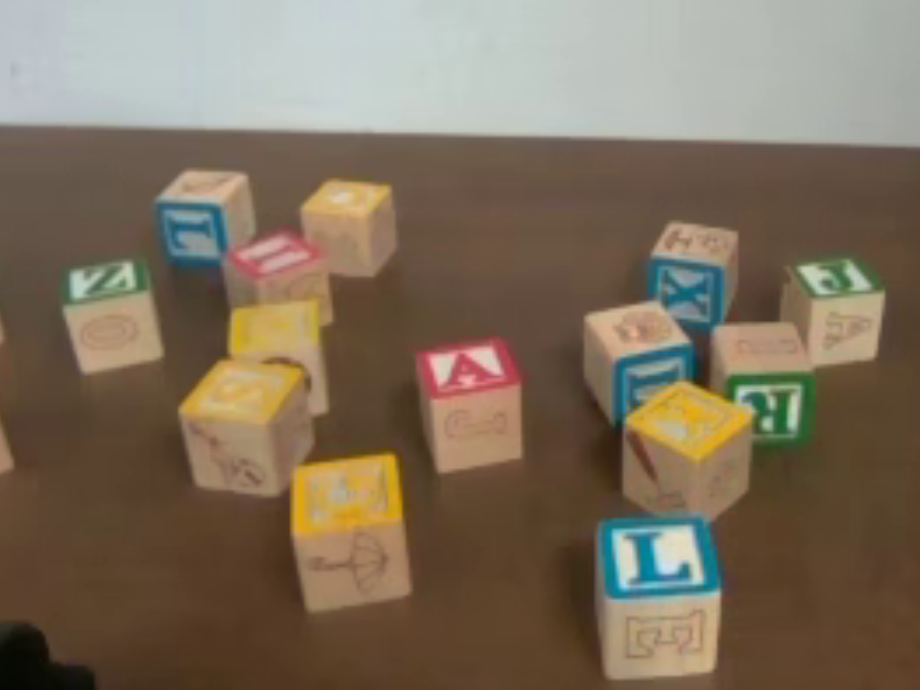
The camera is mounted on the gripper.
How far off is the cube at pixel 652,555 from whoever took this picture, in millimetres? 301 millimetres
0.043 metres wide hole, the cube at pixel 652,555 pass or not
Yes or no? yes
